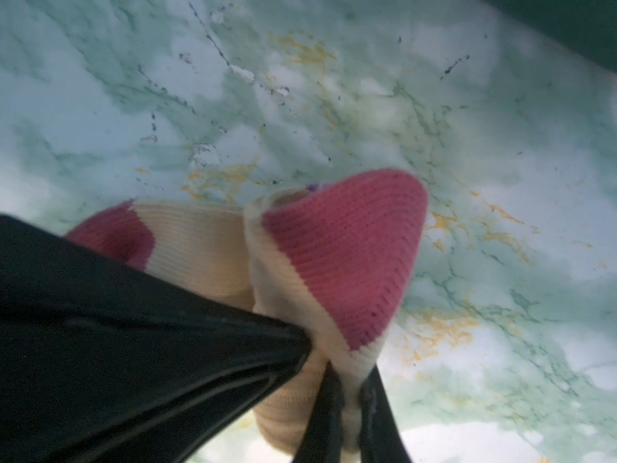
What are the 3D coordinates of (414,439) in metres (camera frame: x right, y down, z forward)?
(0.055, 0.100, 0.129)

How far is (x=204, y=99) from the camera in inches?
4.51

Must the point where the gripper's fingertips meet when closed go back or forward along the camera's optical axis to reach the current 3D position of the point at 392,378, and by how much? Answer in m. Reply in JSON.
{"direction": "forward", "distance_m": 0.030}

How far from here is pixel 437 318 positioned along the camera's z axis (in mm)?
118

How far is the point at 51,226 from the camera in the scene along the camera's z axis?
13.1cm

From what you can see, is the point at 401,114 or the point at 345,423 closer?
the point at 345,423

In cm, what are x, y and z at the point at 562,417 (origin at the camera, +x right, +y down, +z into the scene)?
(13.1, 9.1, 11.9)

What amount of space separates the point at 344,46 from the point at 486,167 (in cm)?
7.9

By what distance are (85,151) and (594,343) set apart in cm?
25.1

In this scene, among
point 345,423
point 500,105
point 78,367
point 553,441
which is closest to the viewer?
point 78,367

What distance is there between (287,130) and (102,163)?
0.08 m

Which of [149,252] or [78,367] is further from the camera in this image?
[149,252]

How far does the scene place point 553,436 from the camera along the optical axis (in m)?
0.12

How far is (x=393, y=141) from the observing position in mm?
108

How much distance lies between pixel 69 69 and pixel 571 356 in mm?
258

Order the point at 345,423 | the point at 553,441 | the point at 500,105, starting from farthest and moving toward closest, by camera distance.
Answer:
the point at 553,441, the point at 500,105, the point at 345,423

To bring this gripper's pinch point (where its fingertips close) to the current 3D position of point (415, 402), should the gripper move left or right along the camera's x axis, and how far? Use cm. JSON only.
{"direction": "right", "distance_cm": 4.1}

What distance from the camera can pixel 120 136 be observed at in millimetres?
121

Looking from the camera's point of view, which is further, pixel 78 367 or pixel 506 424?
pixel 506 424

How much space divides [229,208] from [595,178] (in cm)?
16.2

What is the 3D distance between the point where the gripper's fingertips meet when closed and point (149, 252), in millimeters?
87

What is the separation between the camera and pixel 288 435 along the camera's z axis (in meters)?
0.09

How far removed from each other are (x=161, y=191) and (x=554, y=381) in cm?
20.7

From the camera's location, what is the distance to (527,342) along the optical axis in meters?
0.12

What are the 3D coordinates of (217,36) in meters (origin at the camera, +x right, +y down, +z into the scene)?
(-0.036, -0.075, 0.110)

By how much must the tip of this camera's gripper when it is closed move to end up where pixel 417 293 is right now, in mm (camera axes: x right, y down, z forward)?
(39, -21, 22)

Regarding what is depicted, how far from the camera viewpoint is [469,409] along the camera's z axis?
12.3cm
